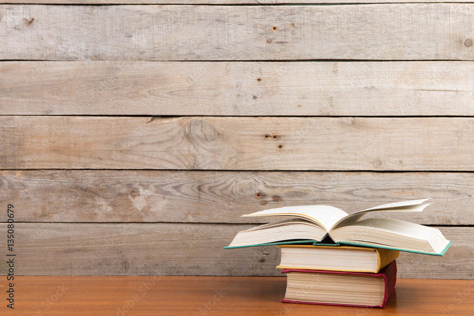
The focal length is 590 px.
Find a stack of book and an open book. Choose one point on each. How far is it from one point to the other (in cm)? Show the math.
Stack of book: at (342, 252), depth ≈ 73.5 cm
Open book: at (344, 229), depth ≈ 73.1 cm
Gap in the image plane ≈ 3.0 cm
Depth gap = 73.5 − 73.1 = 0.4 cm
Straight-line distance = √(gap in the image plane² + depth gap²) = √(3.0² + 0.4²) = 3.0 cm
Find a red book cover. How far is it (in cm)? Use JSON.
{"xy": [383, 273], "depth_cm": 71.8}
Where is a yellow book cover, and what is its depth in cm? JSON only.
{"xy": [336, 257], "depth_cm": 73.8}
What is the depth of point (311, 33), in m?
0.930
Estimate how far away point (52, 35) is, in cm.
94.4
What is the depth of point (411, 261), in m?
0.916
